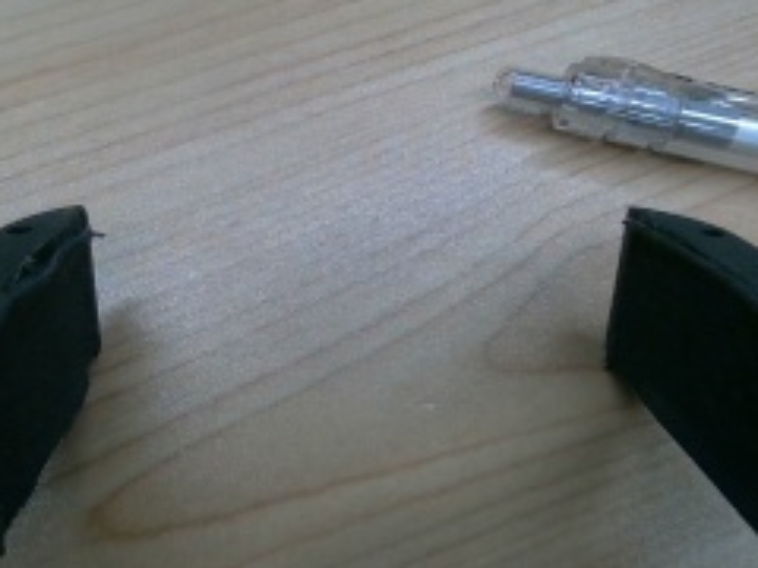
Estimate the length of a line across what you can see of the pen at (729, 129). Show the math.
True span ~ 1.3 cm
Edges: (722, 164), (738, 93)
Span in pixels = sqrt((738 - 722)**2 + (164 - 93)**2) = 73 px
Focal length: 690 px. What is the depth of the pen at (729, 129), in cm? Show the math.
Depth = focal length * true span / span in pixels = 690 * 1.3 / 73 = 12.3 cm
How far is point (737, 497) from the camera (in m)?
0.07
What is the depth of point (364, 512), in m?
0.09
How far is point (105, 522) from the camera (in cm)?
9.2
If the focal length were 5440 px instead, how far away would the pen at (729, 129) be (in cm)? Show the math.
Depth = focal length * true span / span in pixels = 5440 * 1.3 / 73 = 96.9 cm
